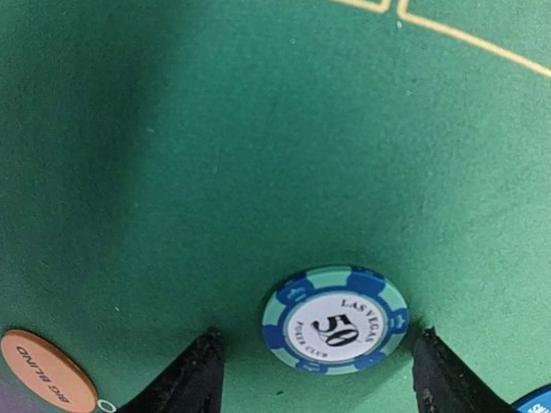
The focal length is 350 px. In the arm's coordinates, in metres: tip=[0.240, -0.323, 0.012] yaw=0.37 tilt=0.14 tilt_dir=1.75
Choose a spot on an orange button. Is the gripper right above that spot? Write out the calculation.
Orange button: pixel (46, 370)
Going straight down, the gripper lands at: (318, 352)
Gap right in the picture ≈ -0.110 m
Gap up in the picture ≈ -0.027 m
Picture right, in the arm's axes = (cos(yaw), sin(yaw)) = (cos(0.37), sin(0.37)) = (0.932, 0.362)
Picture up, in the arm's axes = (-sin(yaw), cos(yaw)) = (-0.362, 0.932)
Move = gap right × picture right + gap up × picture up = -0.110 × (0.932, 0.362) + (-0.027) × (-0.362, 0.932) = (-0.093, -0.065) m
Goal = tip + move = (0.240, -0.323) + (-0.093, -0.065) = (0.147, -0.388) m
Distance to move = √((-0.093)² + (-0.065)²) = 0.113 m
Lined up (within 0.02 m)? 0.113 ≥ 0.02, so no
